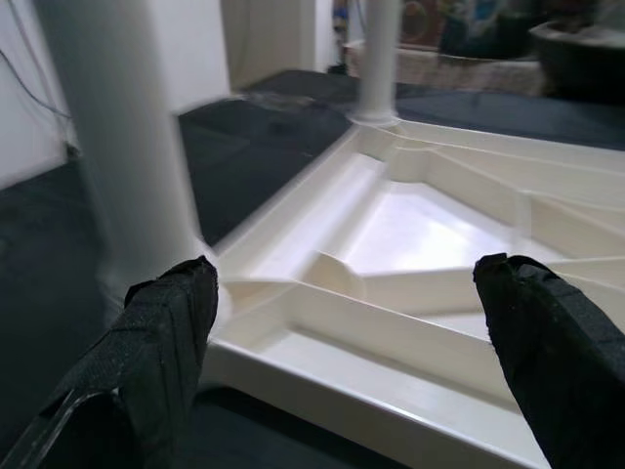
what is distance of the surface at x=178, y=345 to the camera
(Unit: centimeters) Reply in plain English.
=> The distance between the lens and the surface at x=178, y=345 is 7.7 centimeters.
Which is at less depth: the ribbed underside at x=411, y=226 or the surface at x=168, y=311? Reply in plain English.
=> Depth-wise, of the ribbed underside at x=411, y=226 and the surface at x=168, y=311, the nearer is the surface at x=168, y=311.
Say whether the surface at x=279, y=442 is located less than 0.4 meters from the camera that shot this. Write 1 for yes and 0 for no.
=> 1
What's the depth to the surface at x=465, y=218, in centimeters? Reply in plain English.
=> The surface at x=465, y=218 lies at roughly 31.4 centimeters from the camera.
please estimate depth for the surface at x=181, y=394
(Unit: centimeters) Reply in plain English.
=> The surface at x=181, y=394 sits 7.8 centimeters from the camera.
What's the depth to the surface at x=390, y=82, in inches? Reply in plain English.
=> From the viewpoint of this photo, the surface at x=390, y=82 is 14.6 inches away.
